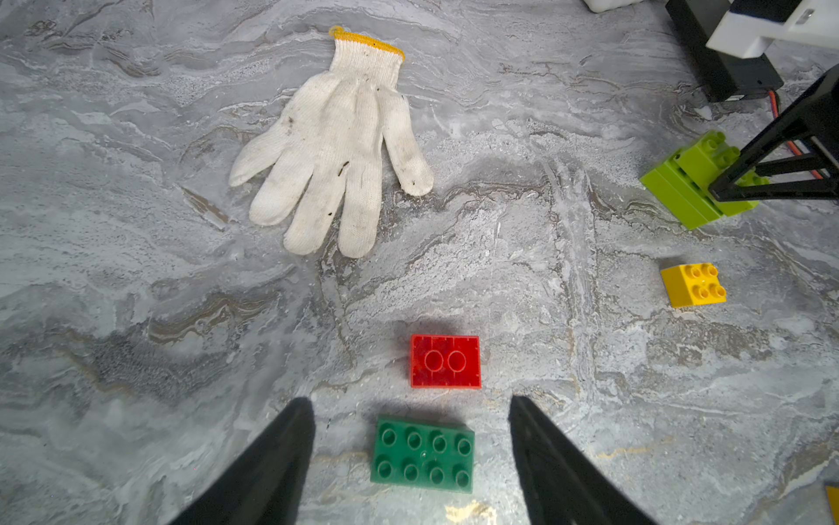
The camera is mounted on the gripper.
[INFO] dark green brick (x, y): (x=423, y=454)
[INFO] the red brick distance (gripper tips): 11 cm.
[INFO] pixel of the white glove: (x=336, y=145)
